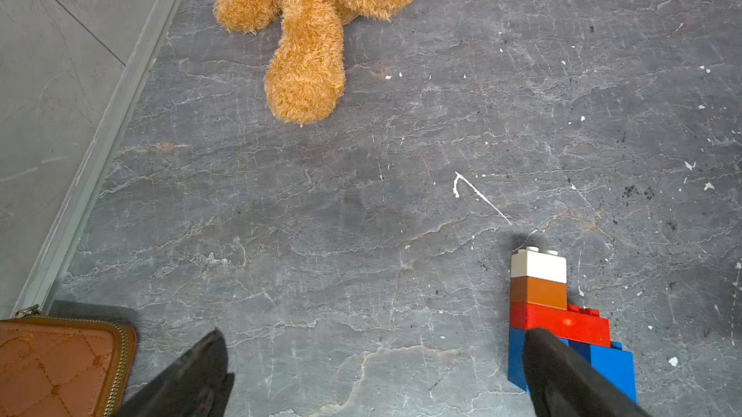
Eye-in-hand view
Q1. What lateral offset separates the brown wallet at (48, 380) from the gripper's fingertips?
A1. 0.237 metres left

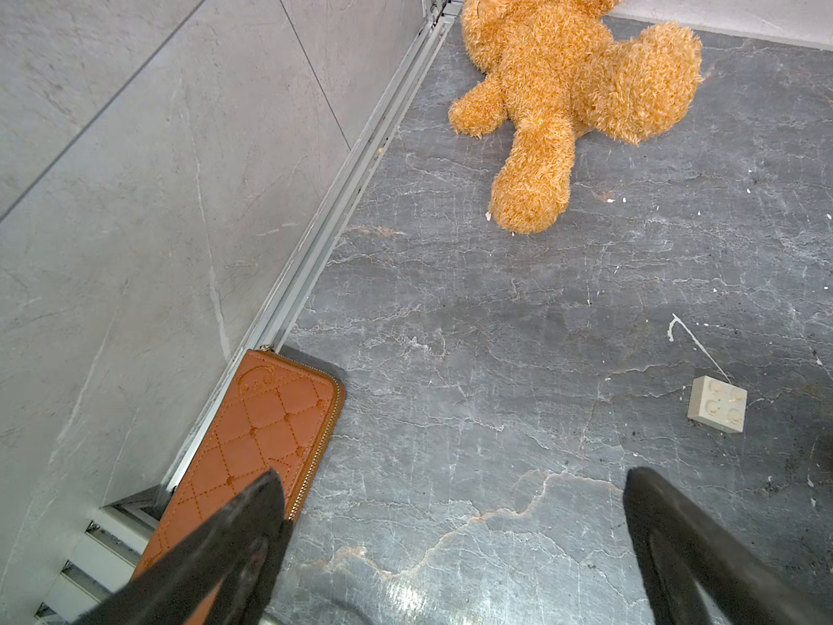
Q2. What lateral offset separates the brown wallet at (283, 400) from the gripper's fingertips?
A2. 0.149 metres left

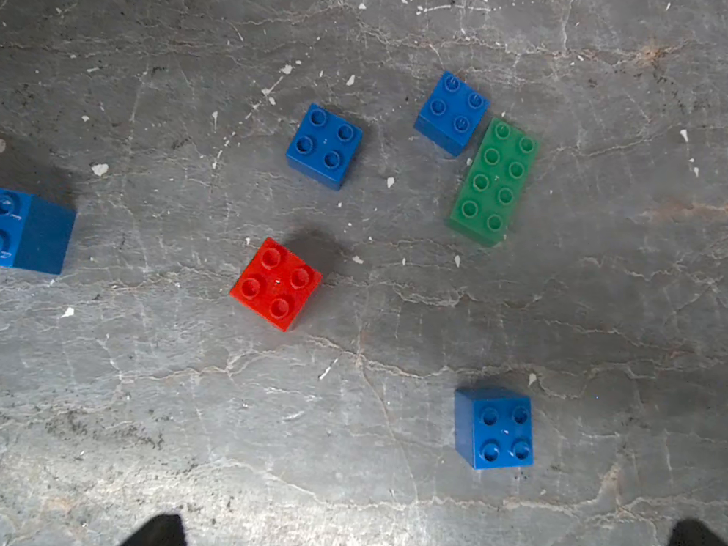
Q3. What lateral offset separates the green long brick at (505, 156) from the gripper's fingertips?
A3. 0.039 metres right

